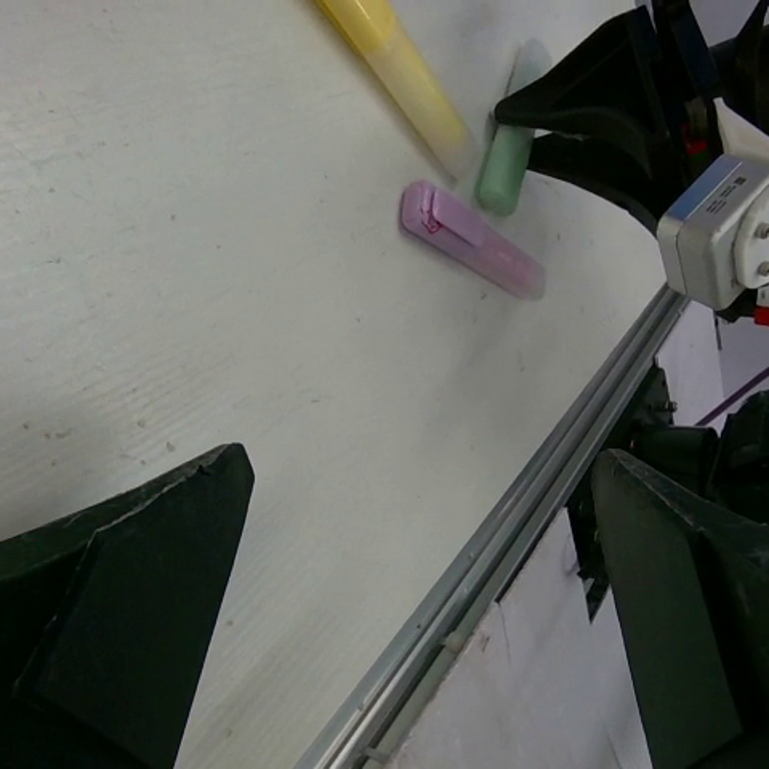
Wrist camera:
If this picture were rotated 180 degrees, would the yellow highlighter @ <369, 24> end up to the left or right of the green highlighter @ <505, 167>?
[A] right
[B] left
A
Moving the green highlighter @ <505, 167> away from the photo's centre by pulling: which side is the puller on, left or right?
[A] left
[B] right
B
